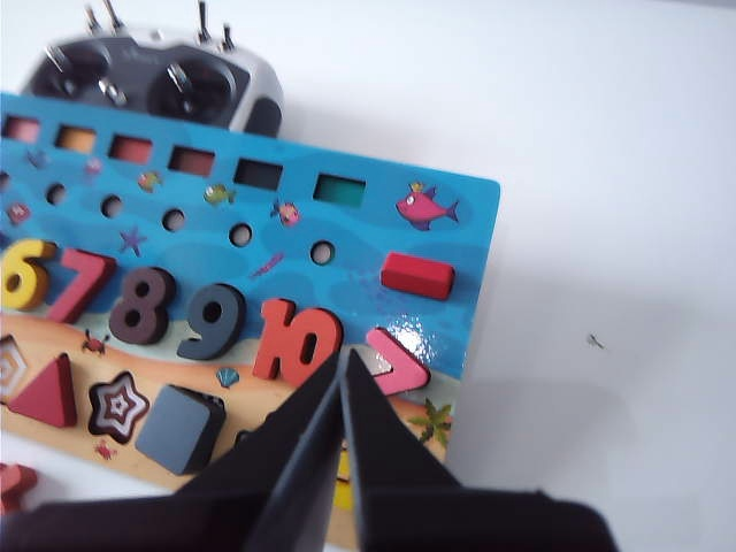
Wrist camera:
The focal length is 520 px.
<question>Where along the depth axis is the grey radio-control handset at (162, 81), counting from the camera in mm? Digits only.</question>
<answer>312</answer>
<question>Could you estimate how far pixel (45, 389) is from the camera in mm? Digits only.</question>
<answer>262</answer>
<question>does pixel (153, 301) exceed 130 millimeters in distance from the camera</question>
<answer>yes</answer>
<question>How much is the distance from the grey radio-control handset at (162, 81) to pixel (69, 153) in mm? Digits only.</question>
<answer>68</answer>
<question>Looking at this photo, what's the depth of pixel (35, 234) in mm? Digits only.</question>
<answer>285</answer>
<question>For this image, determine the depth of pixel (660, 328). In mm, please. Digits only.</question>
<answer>270</answer>
